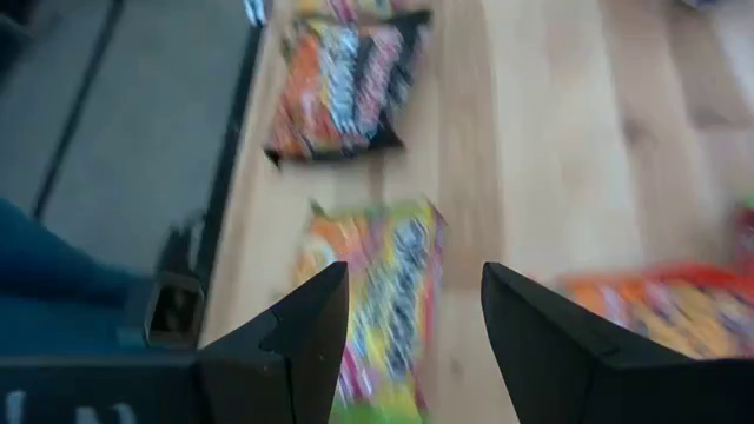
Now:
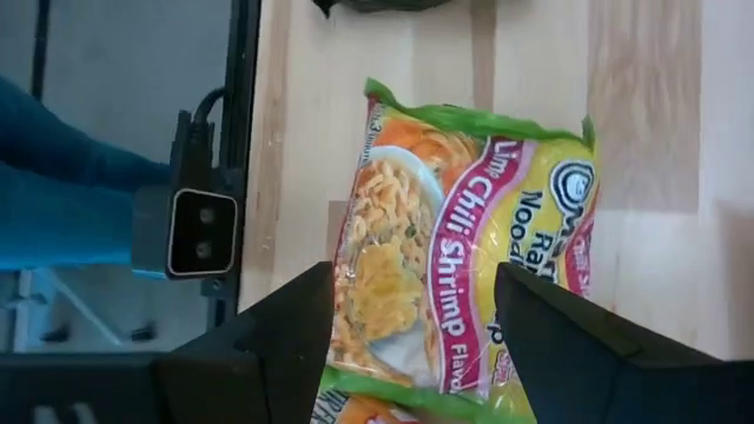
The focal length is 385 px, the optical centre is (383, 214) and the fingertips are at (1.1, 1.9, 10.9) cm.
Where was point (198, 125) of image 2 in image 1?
[181, 235]
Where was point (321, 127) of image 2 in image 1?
[269, 238]
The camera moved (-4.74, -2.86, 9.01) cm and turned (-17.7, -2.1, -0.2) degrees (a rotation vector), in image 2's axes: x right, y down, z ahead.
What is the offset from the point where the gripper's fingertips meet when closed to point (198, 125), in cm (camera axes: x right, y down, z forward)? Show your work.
In image 1: (181, 235)
Lens distortion: small, but there's too little parallax to triangulate reliably
Estimated depth ≈ 21.5 cm
Right of the camera ≈ -10.5 cm
Down from the camera ≈ -5.0 cm
Offset = (right, down, depth) − fingertips = (-10.5, -5.0, 21.5) − (1.1, 1.9, 10.9) = (-11.6, -6.9, 10.6) cm
Between the fingers? no
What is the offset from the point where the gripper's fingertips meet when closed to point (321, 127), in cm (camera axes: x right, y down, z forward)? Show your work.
In image 1: (269, 238)
Lens distortion: small
Corrected for the turn = (269, 238) rotated by (17.7, 2.1, 0.2) degrees = (281, 117)
Parallax in x = 281 − 321 = -40 px
Pixels from centre = 281 − 383 = -102 px
Depth = (focal length × move right − pixels from centre × move ahead) ÷ parallax = (385 × (-4.74) − (-102) × 9.01) ÷ (-40) = (-1824.9 − (-919.02)) ÷ (-40) = -905.88 ÷ (-40) = 22.6 cm
Right of the camera = (x − centre x) × depth ÷ focal length = (321 − 383) × 22.6 ÷ 385 = -3.6 cm
Down from the camera = (y − centre y) × depth ÷ focal length = (127 − 214) × 22.6 ÷ 385 = -5.1 cm
Offset = (right, down, depth) − fingertips = (-3.6, -5.1, 22.6) − (1.1, 1.9, 10.9) = (-4.7, -7.0, 11.7) cm
Between the fingers? no
